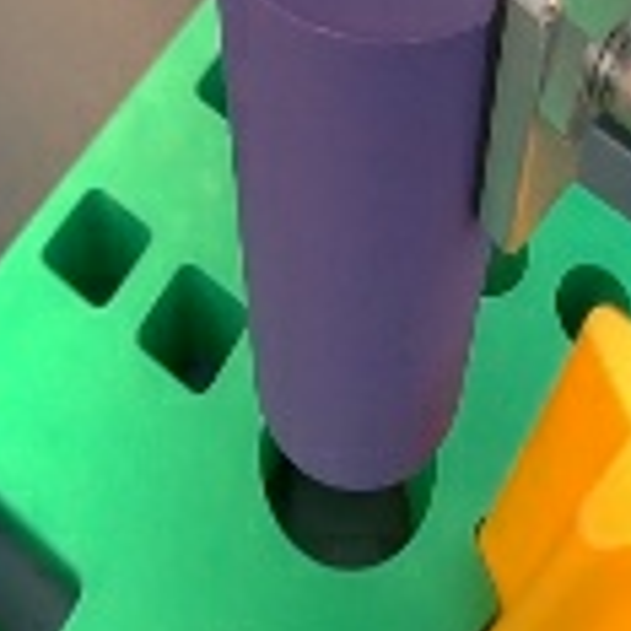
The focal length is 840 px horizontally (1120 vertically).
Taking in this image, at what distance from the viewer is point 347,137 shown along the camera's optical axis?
119 millimetres

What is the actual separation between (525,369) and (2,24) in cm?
25.3

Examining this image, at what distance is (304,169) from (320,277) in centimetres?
1.9

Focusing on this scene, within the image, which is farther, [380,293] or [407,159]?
[380,293]

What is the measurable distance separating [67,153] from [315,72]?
25.7cm

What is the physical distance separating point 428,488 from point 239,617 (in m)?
0.065

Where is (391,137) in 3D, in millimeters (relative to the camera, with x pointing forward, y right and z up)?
(119, 11, 19)

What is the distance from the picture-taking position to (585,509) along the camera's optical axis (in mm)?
145

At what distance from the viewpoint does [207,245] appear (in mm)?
277

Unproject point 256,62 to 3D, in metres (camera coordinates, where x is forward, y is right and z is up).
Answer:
(0.119, -0.008, 0.027)

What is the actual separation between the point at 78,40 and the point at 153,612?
0.689 ft

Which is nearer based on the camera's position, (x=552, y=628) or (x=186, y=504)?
(x=552, y=628)

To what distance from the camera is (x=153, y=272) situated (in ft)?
0.894

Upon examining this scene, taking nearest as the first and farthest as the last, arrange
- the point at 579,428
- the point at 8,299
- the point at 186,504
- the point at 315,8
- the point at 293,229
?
the point at 315,8 < the point at 293,229 < the point at 579,428 < the point at 186,504 < the point at 8,299

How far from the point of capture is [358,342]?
150mm

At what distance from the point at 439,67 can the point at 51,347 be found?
0.182m

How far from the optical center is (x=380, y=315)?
0.145 meters

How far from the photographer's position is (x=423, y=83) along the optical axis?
0.368ft

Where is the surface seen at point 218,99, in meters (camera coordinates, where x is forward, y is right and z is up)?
(0.319, -0.037, 0.062)

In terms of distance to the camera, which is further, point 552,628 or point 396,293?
point 552,628

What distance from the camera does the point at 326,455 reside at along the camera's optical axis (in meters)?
0.178

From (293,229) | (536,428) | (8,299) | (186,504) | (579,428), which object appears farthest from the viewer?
(8,299)

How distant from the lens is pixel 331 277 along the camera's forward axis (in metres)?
0.140
